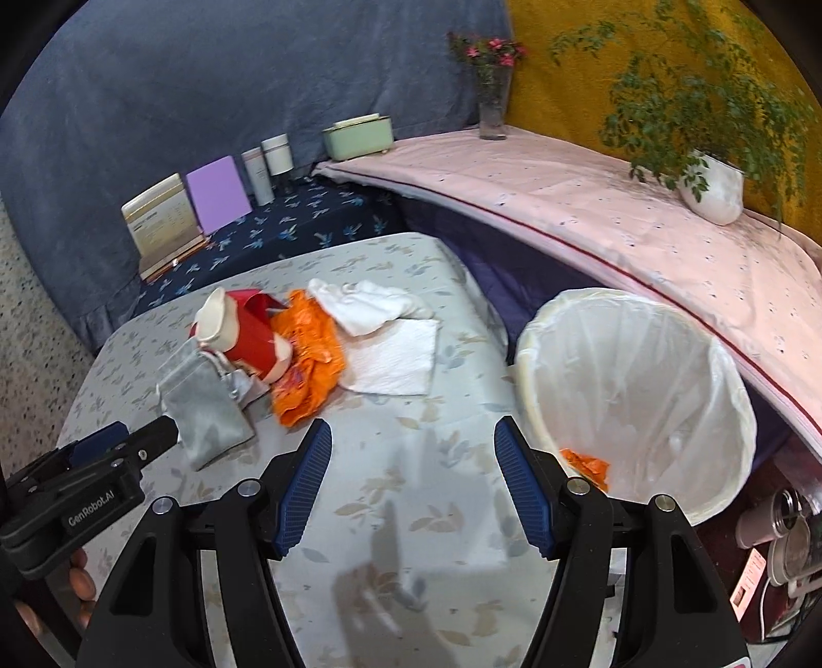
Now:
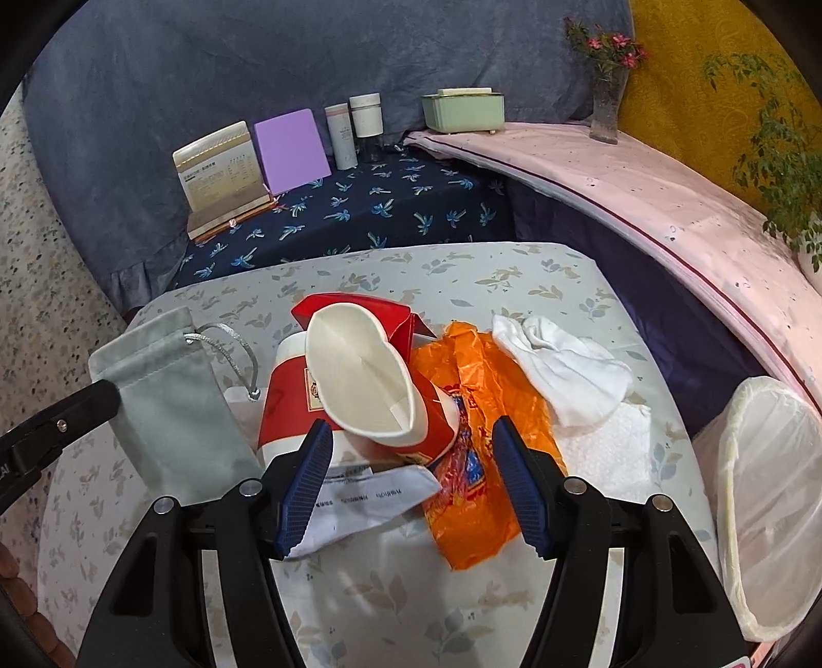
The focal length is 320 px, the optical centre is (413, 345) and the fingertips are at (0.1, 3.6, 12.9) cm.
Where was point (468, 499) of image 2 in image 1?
[298, 389]
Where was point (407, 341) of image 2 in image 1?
[264, 312]
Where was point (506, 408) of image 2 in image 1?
[321, 333]
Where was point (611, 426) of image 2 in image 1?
[401, 335]
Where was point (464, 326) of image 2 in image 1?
[297, 290]
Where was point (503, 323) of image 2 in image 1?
[315, 281]
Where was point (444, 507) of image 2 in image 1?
[284, 397]
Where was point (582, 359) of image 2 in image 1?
[372, 295]
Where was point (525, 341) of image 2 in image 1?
[329, 291]
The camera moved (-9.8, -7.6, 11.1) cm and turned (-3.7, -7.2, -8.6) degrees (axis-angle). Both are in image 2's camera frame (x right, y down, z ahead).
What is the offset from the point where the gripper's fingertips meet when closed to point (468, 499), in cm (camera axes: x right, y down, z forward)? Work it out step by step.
Same point in image 1: (298, 389)
Lens distortion: too large to triangulate
Estimated depth ~ 15.5 cm
Right of the camera ~ 2.9 cm
Down from the camera ~ 8.2 cm
Offset = (right, down, depth) - fingertips = (2.9, 8.2, 15.5) - (0.1, 3.6, 12.9) = (2.8, 4.6, 2.6) cm
Would closing now pinch that exact spot? no
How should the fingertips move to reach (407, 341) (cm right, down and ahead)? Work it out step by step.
Same point in image 1: (264, 312)
Lens distortion: too large to triangulate
Estimated depth ~ 19.1 cm
Right of the camera = (x - centre x) * depth / focal length = (407 - 413) * 19.1 / 320 = -0.4 cm
Down from the camera = (y - centre y) * depth / focal length = (341 - 345) * 19.1 / 320 = -0.2 cm
Offset = (right, down, depth) - fingertips = (-0.4, -0.2, 19.1) - (0.1, 3.6, 12.9) = (-0.5, -3.8, 6.2) cm
Would closing now pinch that exact spot? no
